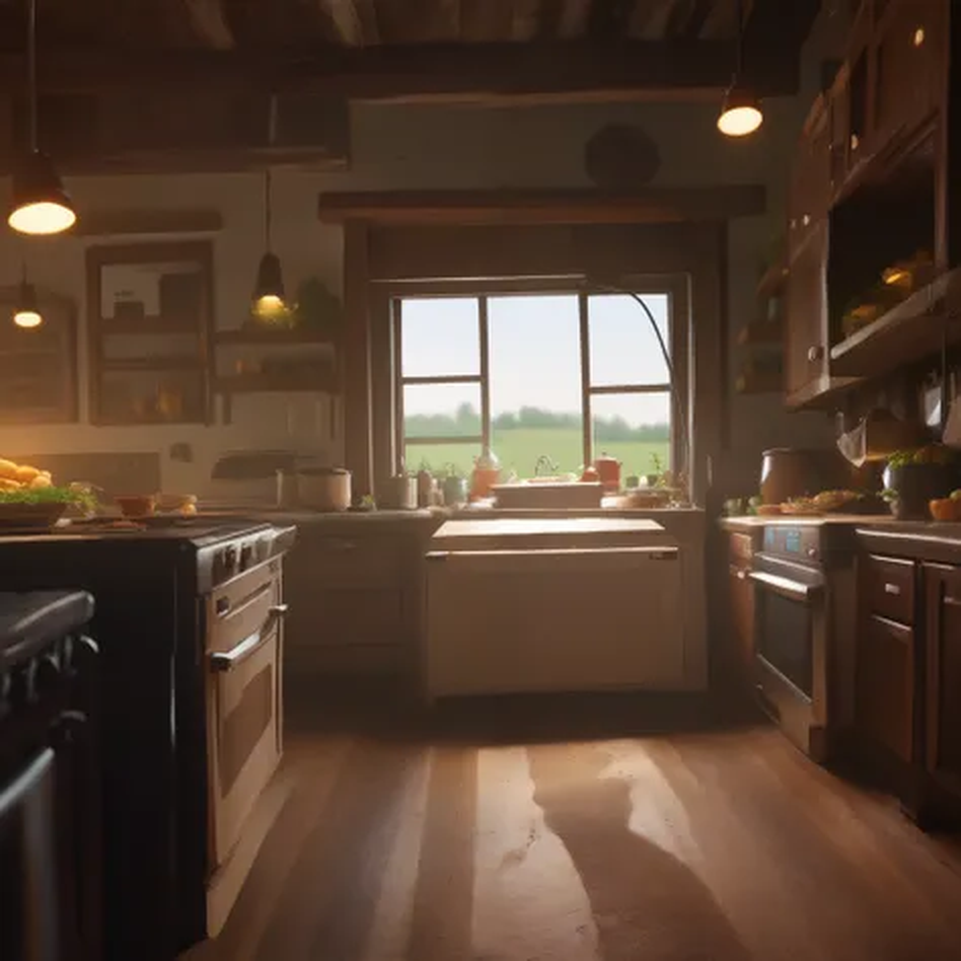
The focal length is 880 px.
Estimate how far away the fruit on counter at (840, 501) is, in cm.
348.0
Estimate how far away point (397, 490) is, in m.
4.36
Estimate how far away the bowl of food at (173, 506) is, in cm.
410.9
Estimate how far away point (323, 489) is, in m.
4.18
